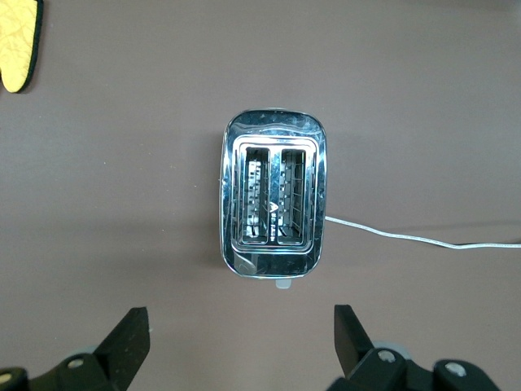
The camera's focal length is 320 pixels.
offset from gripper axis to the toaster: right by 0.030 m, then up by 0.027 m
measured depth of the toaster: 0.454 m
